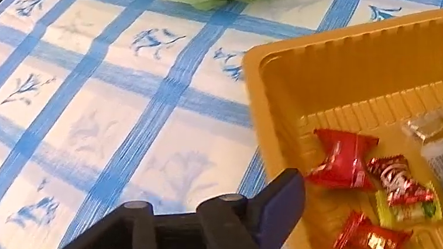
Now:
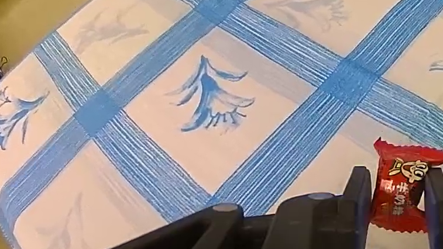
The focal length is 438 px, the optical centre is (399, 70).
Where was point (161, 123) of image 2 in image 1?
out of view
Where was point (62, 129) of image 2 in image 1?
out of view
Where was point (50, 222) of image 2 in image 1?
out of view
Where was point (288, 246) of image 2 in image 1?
on the gripper
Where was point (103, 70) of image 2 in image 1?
out of view
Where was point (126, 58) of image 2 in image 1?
out of view
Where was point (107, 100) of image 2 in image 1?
out of view
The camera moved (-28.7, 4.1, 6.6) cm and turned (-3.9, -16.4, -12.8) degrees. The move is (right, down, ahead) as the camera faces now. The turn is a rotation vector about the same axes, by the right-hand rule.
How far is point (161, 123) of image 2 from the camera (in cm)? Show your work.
Match in image 1: out of view, so can't triangulate
Estimated depth: about 22.6 cm
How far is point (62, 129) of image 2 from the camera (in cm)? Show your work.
Match in image 1: out of view, so can't triangulate
Estimated depth: about 21.5 cm
